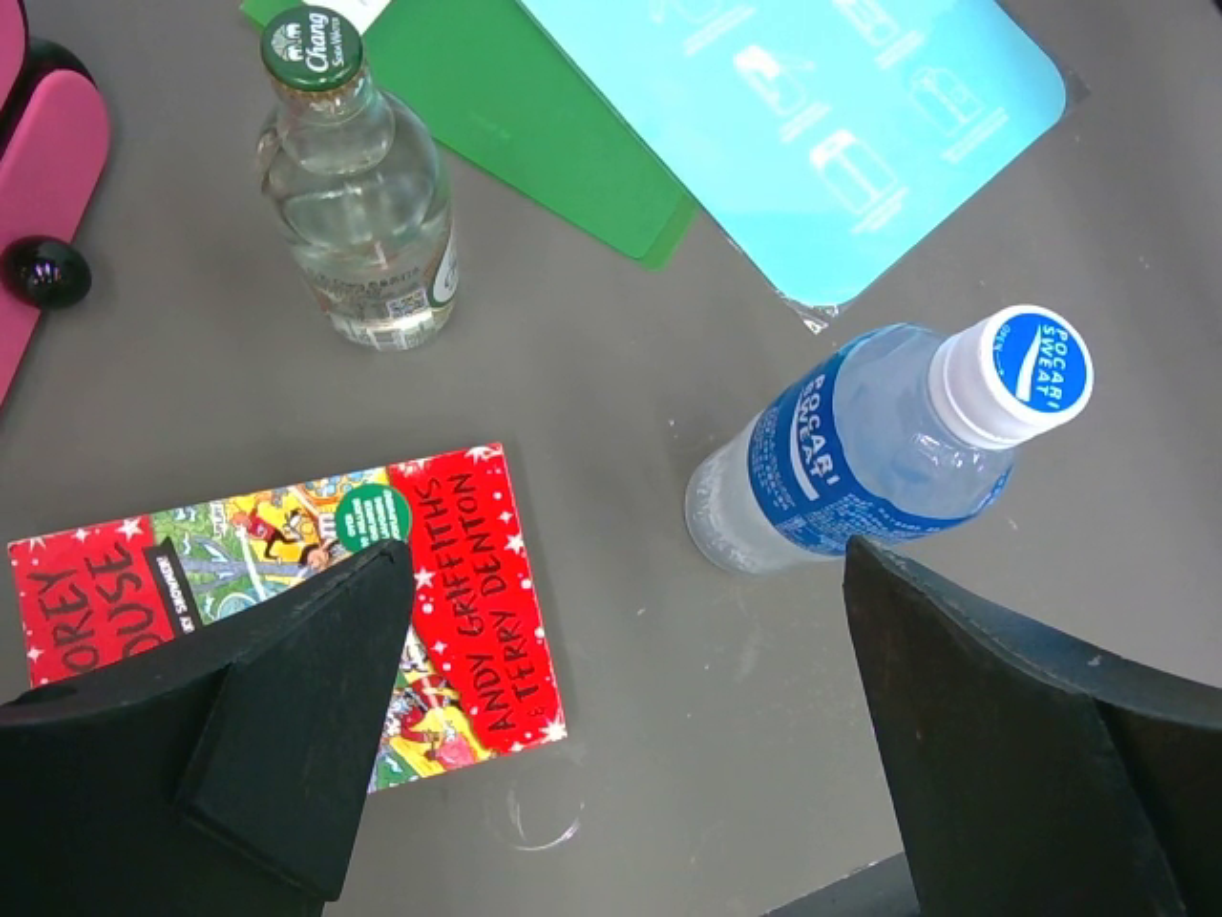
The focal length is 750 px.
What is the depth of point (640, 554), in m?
0.354
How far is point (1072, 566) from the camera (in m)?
0.388
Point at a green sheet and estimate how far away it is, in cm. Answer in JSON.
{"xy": [493, 90], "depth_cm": 39.2}
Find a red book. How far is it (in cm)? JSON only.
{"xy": [107, 591], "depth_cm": 29.5}
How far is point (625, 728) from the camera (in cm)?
33.6
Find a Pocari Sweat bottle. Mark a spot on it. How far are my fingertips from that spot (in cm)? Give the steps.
Where the fingertips would meet: at (625, 556), depth ≈ 14.9 cm
Pocari Sweat bottle: at (888, 444), depth ≈ 19.9 cm
Forward = object depth − fingertip depth = 19.9 − 14.9 = 5.0 cm
Right of the fingertips ≈ 7.1 cm
Down from the fingertips ≈ -2.3 cm
Straight-line distance = √(forward² + right² + down²) = √(5.0² + 7.1² + (-2.3)²) = 9.0 cm
